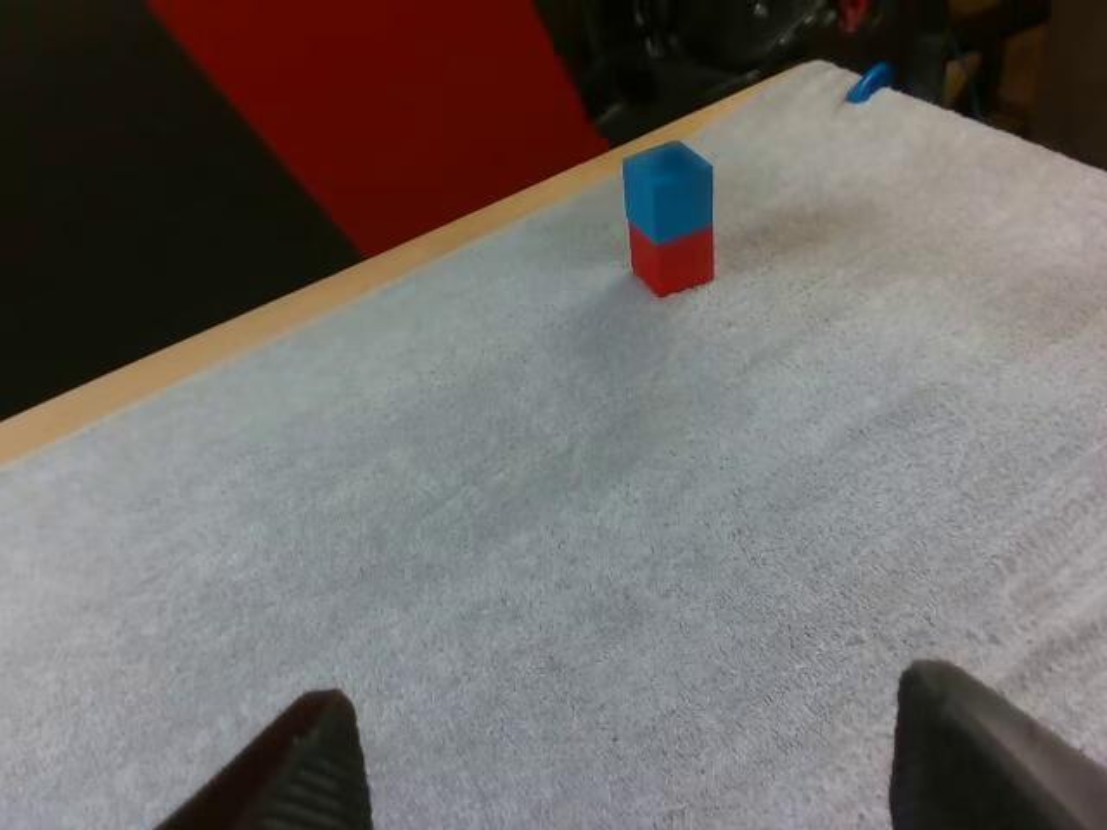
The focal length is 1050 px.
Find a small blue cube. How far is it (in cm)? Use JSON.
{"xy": [668, 189], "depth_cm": 58.5}
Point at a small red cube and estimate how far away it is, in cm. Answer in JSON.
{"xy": [671, 260], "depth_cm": 61.5}
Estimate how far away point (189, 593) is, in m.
0.497
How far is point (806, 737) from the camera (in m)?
0.404
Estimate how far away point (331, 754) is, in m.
0.094
